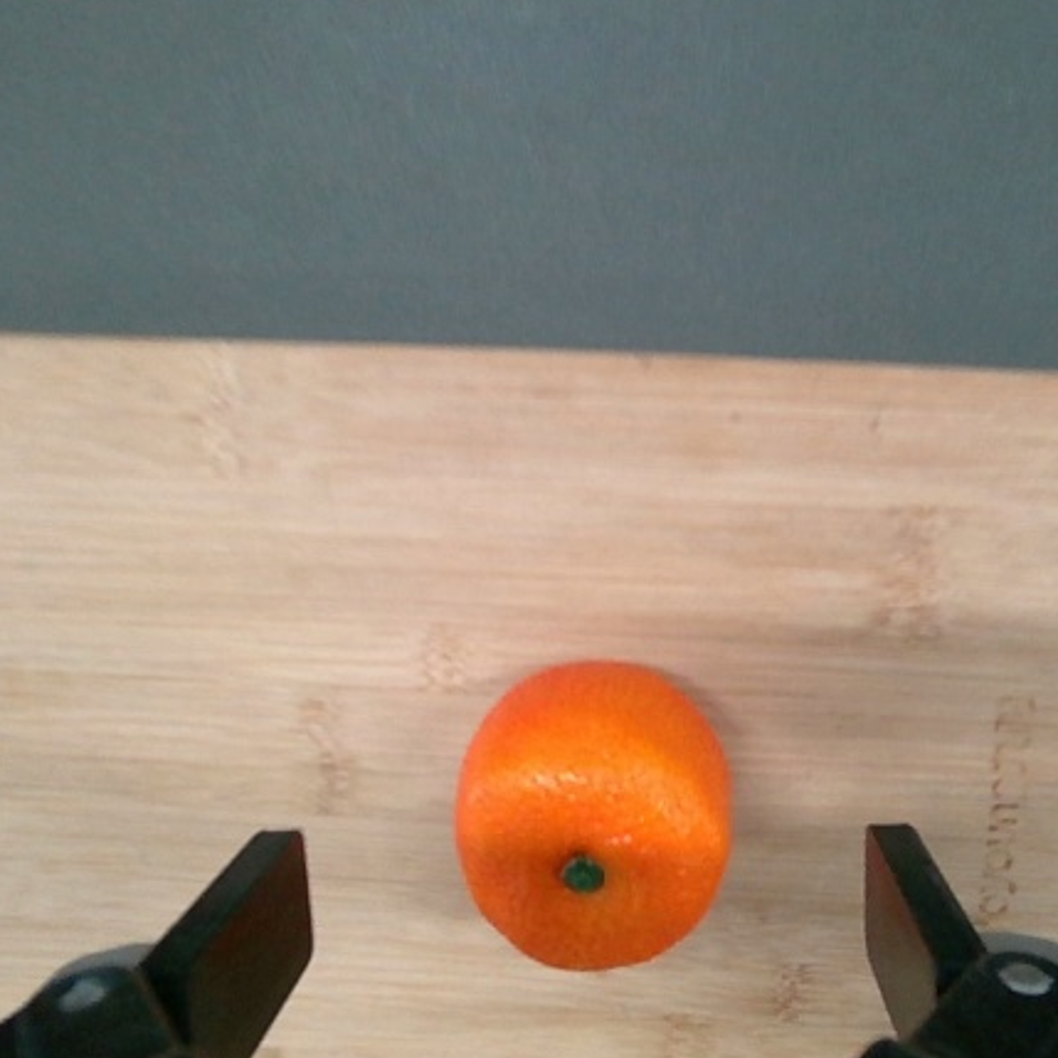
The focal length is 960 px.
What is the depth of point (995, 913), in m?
0.264
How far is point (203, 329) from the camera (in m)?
0.258
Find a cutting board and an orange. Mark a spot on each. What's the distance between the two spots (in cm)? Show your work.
Cutting board: at (235, 585), depth ≈ 25.9 cm
Orange: at (598, 778), depth ≈ 20.7 cm
Offset in the image plane ≈ 10.9 cm
Depth offset = 25.9 - 20.7 = 5.2 cm
Total distance = sqrt(offset in the image plane^2 + depth offset^2) = sqrt(10.9^2 + 5.2^2) = 12.1 cm
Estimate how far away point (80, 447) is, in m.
0.254
